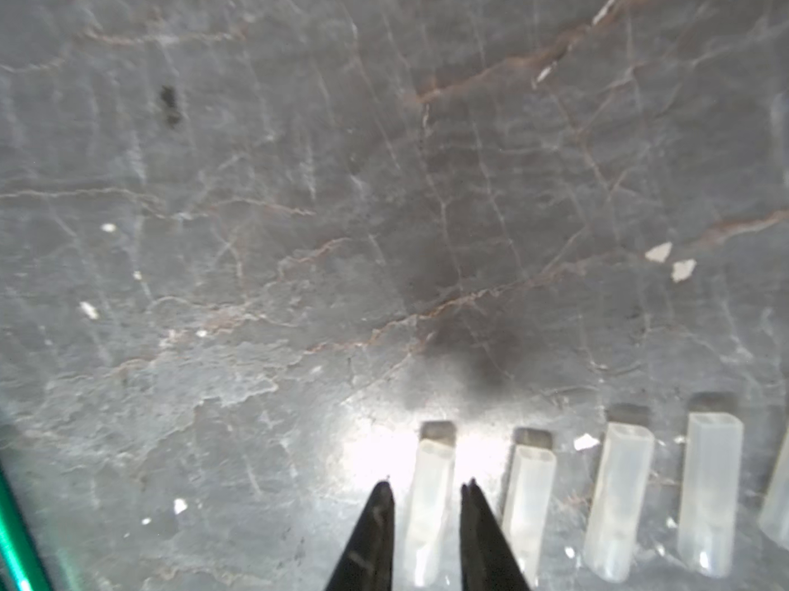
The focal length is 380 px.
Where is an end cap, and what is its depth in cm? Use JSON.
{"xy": [432, 508], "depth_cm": 12.0}
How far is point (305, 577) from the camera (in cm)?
13.3
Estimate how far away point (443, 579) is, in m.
0.128
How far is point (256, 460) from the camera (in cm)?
12.2
